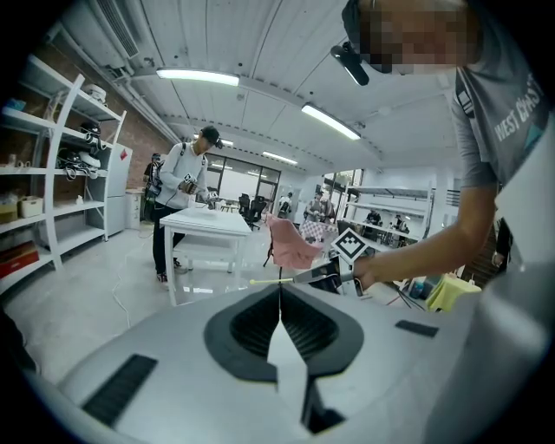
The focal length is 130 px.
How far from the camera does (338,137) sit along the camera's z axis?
2.57m

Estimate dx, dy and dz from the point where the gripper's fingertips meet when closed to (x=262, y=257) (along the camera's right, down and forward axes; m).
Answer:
(-0.292, 0.610, 2.141)

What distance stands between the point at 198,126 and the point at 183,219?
3560 millimetres

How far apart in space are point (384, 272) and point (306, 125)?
3174 mm

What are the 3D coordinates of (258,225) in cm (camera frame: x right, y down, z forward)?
(-70.5, 19.1, 468.0)

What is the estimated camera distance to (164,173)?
843 mm

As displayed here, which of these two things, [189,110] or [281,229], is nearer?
[281,229]

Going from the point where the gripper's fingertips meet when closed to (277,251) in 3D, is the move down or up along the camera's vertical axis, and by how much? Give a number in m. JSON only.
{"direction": "down", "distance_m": 0.319}

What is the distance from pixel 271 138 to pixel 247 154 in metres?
1.55

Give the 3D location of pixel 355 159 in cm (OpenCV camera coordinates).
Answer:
(231.3, -178.5, 335.9)

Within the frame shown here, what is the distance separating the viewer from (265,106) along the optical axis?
6.739 feet

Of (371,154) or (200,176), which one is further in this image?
(371,154)

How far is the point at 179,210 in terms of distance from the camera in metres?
1.12

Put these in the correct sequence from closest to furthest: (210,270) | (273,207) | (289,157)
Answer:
(210,270)
(289,157)
(273,207)

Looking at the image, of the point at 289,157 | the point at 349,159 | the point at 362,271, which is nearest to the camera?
the point at 362,271

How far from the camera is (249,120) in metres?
2.65

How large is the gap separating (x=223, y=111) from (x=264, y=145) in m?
1.57

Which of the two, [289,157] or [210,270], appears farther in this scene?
[289,157]

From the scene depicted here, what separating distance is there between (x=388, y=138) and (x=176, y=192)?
11.731 feet

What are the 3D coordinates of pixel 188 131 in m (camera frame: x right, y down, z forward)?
(-2.915, -2.880, 3.264)

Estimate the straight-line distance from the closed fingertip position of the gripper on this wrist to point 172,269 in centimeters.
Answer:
98.8

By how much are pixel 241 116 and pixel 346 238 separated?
3446 millimetres

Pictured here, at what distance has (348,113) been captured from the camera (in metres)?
1.73

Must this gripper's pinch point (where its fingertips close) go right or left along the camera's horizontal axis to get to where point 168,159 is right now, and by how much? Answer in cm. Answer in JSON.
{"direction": "left", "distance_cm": 94.2}

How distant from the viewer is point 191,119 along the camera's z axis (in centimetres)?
259.6

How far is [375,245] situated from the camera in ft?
7.42

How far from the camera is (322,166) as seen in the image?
14.070 feet
